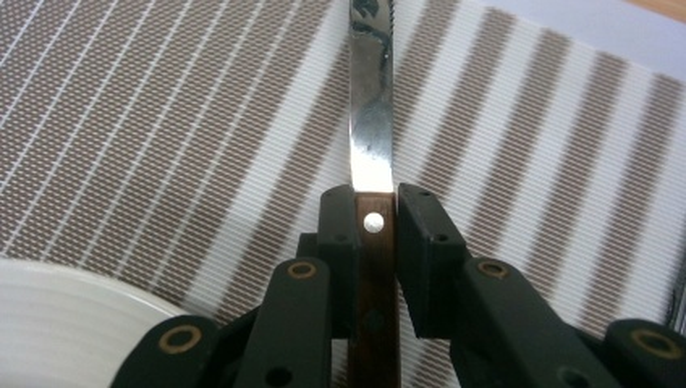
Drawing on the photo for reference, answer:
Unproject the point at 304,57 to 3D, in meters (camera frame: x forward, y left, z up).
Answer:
(0.131, 0.014, 0.051)

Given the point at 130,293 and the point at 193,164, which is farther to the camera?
the point at 193,164

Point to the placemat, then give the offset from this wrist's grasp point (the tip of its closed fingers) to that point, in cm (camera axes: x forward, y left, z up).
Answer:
(162,120), offset (1.4, 7.4, 3.5)

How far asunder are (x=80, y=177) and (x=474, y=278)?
13.2cm

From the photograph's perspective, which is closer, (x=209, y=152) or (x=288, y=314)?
(x=288, y=314)

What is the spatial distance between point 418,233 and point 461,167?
0.054 metres

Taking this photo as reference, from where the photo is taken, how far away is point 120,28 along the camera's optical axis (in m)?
0.132

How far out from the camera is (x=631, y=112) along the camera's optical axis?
0.422 feet

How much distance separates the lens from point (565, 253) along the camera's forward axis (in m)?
0.120

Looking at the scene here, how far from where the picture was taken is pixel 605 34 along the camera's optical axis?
13.3cm

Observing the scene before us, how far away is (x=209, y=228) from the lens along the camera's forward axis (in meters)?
0.120

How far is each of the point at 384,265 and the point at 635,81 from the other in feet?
0.401

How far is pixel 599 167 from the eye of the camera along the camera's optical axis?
4.92 inches

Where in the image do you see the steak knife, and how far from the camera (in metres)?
(374, 144), 0.098 metres

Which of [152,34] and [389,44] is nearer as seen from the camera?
[389,44]

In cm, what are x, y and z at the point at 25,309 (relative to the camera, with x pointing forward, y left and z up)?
(8.4, 7.6, -2.8)

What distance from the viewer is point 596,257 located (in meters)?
0.120

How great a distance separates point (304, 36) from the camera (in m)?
0.132

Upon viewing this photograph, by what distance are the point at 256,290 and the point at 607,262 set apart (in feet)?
0.395
